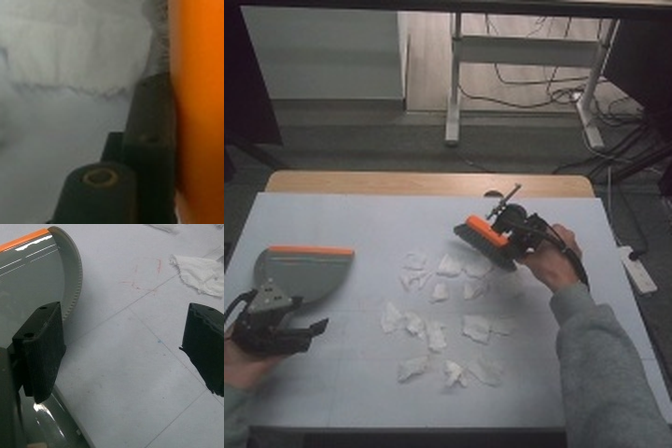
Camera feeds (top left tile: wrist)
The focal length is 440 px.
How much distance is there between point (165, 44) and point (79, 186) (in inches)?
3.69

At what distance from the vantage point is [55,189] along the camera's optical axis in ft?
0.51

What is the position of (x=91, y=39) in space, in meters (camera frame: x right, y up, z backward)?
(-0.007, 0.026, -0.157)

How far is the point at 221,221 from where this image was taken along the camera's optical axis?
0.09 metres

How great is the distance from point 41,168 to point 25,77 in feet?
0.10

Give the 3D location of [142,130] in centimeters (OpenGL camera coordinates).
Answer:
(0.6, -0.3, -8.0)

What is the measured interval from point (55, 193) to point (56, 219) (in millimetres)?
93

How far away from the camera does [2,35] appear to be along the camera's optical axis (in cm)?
15.6

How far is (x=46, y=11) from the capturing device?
0.513 feet

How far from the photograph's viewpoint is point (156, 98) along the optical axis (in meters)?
0.09

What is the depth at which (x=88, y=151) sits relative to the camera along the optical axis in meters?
0.16

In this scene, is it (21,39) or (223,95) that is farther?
(21,39)

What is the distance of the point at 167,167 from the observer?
0.08 meters

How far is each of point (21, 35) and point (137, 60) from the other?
0.04 m

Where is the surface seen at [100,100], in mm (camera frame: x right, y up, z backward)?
(-3, 4, -157)

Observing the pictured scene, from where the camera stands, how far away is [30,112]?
0.16 metres

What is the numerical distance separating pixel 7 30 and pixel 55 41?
16 millimetres

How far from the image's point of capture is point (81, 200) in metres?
0.07

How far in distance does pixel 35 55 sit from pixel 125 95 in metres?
0.03
